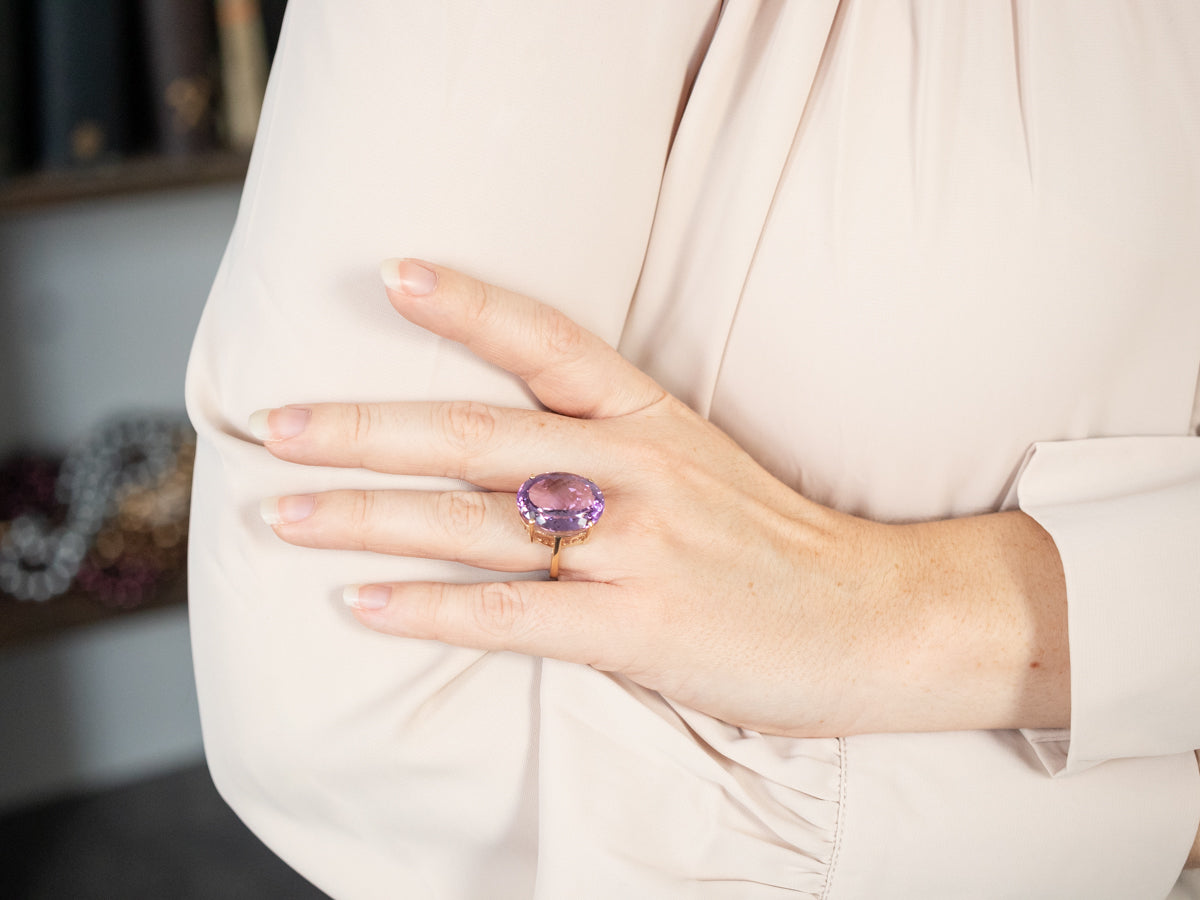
**Question:** The spot at (x=1024, y=50) — depth?
A. 37.3 cm
B. 9.2 cm
C. 18.5 cm
**Answer:** A.

**Question:** The amethyst ring at (x=559, y=510) — depth?
A. 34.0 cm
B. 16.8 cm
**Answer:** A.

**Question:** The spot at (x=1025, y=497) — depth?
A. 38.6 cm
B. 73.8 cm
**Answer:** A.

**Question:** The spot at (x=498, y=32) — depth?
A. 32.6 cm
B. 18.4 cm
C. 10.4 cm
**Answer:** A.

**Question:** The spot at (x=908, y=227) — depth?
A. 177.2 cm
B. 80.6 cm
C. 36.7 cm
D. 389.6 cm
**Answer:** C.

**Question:** How much is the distance from the amethyst ring at (x=559, y=510) to the spot at (x=1025, y=497)?
A. 6.5 cm
B. 13.6 cm
**Answer:** B.

**Question:** Give an estimate of the distance between the spot at (x=908, y=227) and the spot at (x=498, y=32).
A. 7.1 cm
B. 12.0 cm
**Answer:** B.

